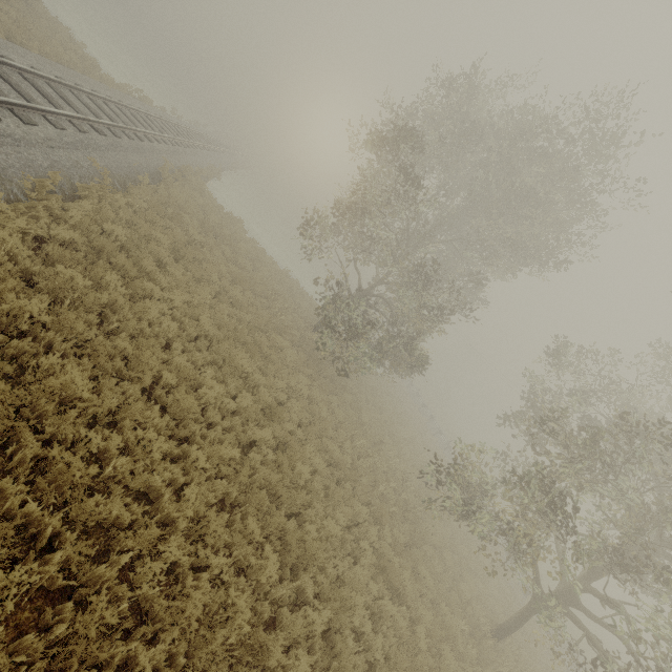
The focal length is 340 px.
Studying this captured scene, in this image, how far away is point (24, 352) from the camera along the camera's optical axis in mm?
5418

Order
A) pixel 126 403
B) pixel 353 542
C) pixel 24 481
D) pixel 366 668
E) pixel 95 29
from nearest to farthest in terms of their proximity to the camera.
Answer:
pixel 24 481
pixel 126 403
pixel 366 668
pixel 353 542
pixel 95 29

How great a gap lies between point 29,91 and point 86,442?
11.4m

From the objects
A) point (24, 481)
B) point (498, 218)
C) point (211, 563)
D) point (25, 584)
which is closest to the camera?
point (25, 584)

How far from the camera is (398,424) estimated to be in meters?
24.1

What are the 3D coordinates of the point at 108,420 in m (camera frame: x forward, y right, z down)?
(6.03, -4.08, 1.52)

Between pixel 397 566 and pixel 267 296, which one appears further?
pixel 267 296

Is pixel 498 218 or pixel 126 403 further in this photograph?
pixel 498 218

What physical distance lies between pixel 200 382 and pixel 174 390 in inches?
61.6

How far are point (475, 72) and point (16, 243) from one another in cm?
1904

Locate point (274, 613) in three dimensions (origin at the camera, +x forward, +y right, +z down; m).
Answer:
(6.24, -1.14, 5.16)

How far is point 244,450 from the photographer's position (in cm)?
855

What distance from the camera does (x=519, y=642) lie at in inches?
602

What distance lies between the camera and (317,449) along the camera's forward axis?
424 inches

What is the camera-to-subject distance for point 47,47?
14.2 meters

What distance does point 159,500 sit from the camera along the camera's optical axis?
5.59m

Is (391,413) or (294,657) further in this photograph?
(391,413)

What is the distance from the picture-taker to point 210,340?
34.6ft

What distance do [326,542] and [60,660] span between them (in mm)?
5766

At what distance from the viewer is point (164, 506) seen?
554 cm

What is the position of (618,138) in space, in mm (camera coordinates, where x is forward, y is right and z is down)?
(14008, 11797, -8251)

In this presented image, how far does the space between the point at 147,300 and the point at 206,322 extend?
5.98 ft
